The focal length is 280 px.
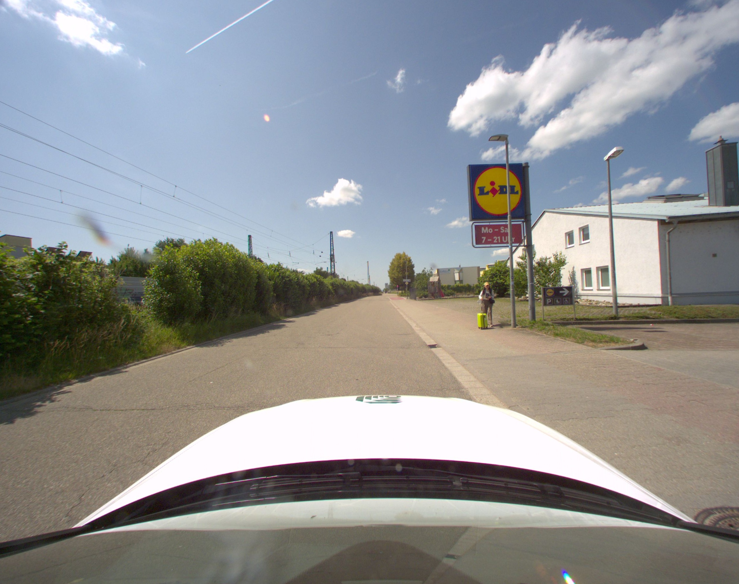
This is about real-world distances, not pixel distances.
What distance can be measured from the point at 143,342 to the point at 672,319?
16.6m

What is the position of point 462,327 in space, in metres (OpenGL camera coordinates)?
(3.24, -1.35, -10.20)

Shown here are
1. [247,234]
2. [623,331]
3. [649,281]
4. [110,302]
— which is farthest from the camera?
[247,234]

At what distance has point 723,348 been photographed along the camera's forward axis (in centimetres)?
563

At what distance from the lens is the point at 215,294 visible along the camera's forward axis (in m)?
10.5

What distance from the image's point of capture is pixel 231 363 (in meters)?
5.94

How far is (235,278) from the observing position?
12.4 metres

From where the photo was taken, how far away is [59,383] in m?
4.68

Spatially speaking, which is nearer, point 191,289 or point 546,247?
point 191,289

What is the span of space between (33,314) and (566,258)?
992 inches

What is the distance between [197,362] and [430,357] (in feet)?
17.1

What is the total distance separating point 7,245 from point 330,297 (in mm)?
29681

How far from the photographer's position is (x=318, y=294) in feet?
94.5

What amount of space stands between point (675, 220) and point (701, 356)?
34.9 ft

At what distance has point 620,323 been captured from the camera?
9860 millimetres

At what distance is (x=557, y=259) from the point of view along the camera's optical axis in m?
19.5

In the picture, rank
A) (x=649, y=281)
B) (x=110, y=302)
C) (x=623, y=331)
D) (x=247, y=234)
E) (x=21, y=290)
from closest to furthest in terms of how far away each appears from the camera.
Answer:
1. (x=21, y=290)
2. (x=110, y=302)
3. (x=623, y=331)
4. (x=649, y=281)
5. (x=247, y=234)

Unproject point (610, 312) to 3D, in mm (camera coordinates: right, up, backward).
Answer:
(9342, -875, -10962)

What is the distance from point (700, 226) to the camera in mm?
12349

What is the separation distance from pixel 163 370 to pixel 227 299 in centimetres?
633

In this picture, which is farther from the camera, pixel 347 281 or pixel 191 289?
pixel 347 281

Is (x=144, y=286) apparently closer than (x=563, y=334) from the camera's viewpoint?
No

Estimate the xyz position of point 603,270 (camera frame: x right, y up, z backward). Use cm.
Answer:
(1540, 133, -1864)
